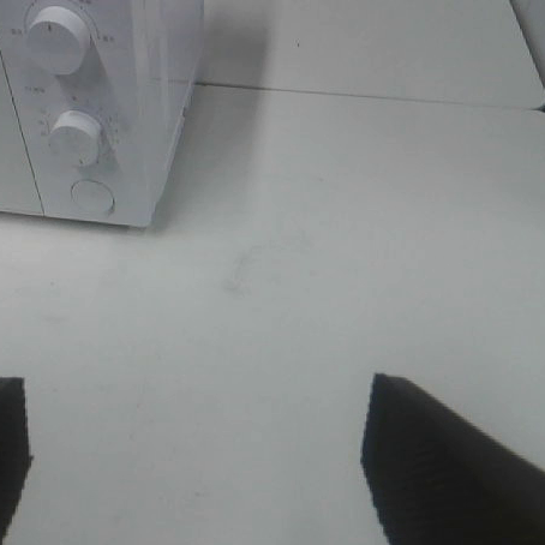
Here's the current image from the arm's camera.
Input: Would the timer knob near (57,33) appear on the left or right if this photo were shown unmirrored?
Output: left
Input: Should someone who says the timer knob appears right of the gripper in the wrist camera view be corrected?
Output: yes
